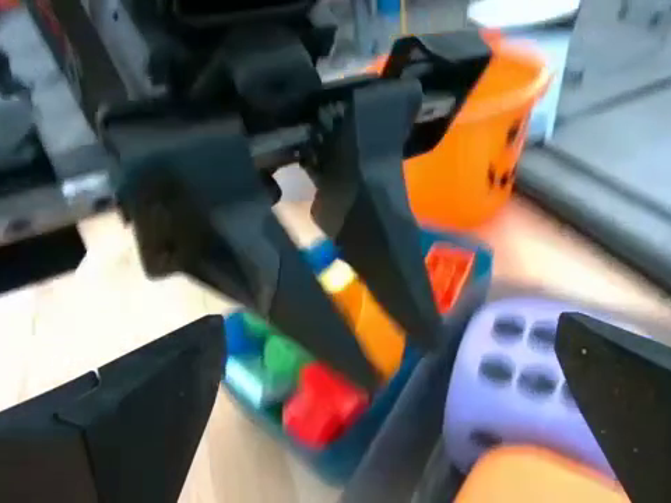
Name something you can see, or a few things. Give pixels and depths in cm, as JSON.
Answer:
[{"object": "purple die", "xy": [512, 366], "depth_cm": 21.7}]

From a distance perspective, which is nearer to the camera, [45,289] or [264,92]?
[264,92]

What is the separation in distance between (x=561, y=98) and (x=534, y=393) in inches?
104.56

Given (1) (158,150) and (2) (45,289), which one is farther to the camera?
(2) (45,289)

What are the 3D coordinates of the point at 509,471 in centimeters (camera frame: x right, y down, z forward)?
(7.7, 9.8, 19.7)

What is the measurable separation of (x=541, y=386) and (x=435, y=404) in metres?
0.060

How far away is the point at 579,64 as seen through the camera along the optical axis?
2.714 m

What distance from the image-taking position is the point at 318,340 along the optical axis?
125 mm

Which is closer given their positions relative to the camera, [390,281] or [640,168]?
[390,281]

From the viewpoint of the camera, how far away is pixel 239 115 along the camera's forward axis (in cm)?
13.3

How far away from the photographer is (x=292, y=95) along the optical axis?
5.42 inches

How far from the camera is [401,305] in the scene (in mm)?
143

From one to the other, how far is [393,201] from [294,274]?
41 mm

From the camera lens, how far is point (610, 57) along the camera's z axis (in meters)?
2.719

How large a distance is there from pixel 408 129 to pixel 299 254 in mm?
59

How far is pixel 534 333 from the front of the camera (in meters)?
0.230

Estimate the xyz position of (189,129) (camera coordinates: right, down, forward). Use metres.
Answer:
(-0.039, -0.032, 0.120)

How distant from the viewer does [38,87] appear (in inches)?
91.03
